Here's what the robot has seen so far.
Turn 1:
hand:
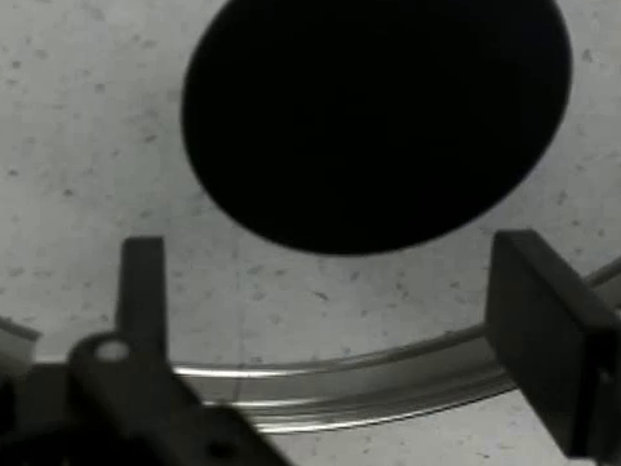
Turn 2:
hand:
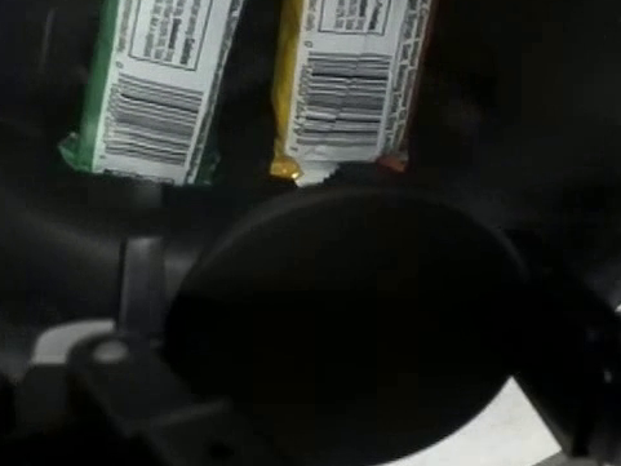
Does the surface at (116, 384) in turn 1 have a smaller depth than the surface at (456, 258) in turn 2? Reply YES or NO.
YES.

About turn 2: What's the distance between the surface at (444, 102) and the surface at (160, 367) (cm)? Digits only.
19.0

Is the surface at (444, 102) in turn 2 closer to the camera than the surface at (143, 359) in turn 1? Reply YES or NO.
NO.

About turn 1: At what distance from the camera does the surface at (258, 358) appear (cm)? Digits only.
27.3

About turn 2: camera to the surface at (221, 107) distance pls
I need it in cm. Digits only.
30.0

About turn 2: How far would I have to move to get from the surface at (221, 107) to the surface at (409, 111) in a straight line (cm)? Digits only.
5.9

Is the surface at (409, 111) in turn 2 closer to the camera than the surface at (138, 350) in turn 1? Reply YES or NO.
NO.

